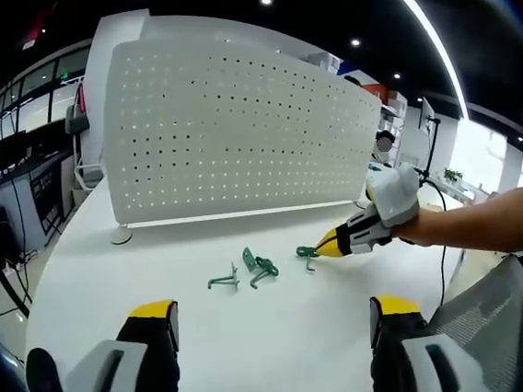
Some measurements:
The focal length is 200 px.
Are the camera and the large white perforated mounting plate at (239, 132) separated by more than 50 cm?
no
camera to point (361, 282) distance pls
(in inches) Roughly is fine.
roughly 11 in
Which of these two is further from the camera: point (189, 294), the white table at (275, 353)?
point (189, 294)
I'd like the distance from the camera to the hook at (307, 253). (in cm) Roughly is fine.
roughly 33 cm
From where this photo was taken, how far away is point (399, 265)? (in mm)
roughly 315 mm
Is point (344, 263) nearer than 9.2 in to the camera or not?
no
